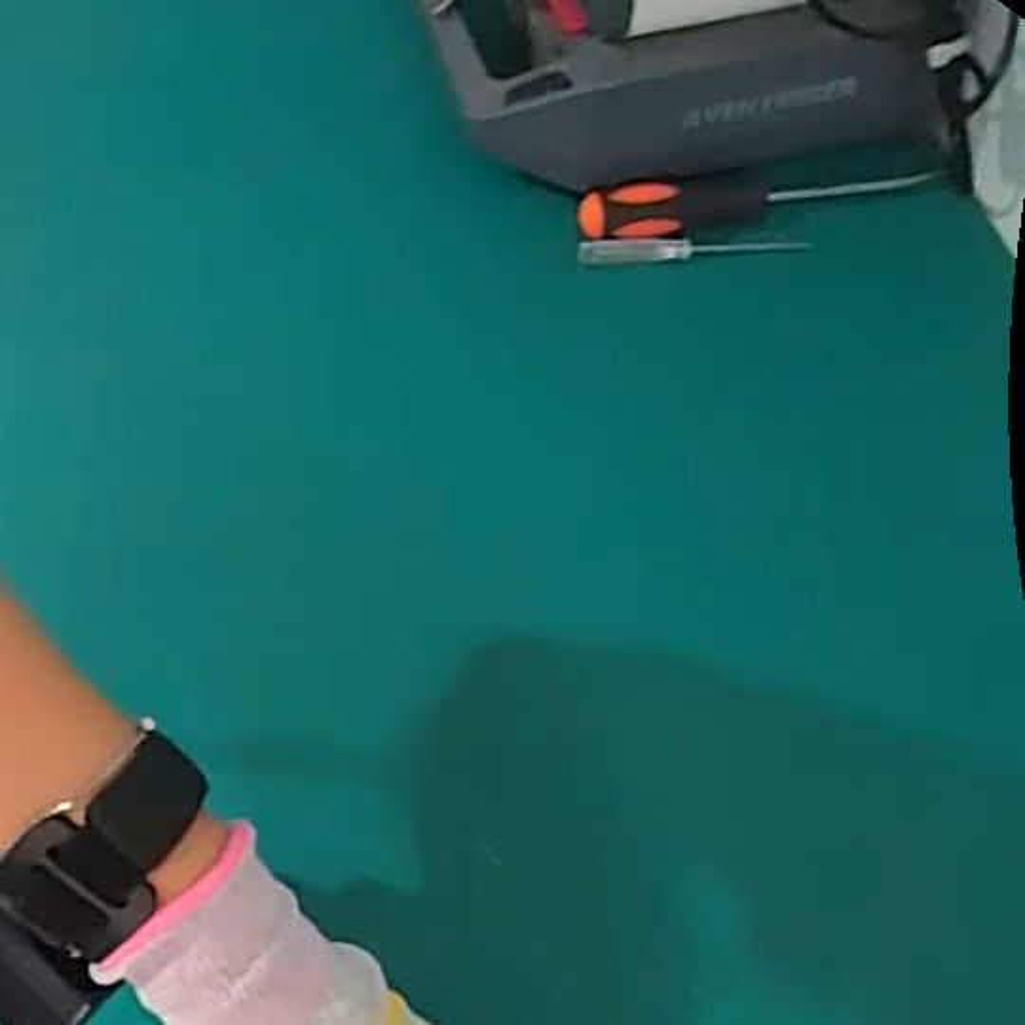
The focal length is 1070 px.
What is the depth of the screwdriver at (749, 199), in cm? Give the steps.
Edges: (578, 202), (935, 177)
Actual size across the view ≈ 17.8 cm
Apparent size = √((935 − 578)² + (202 − 177)²) = 358 px
Depth = focal length × actual size ÷ apparent size = 1070 × 17.8 ÷ 358 = 53.2 cm
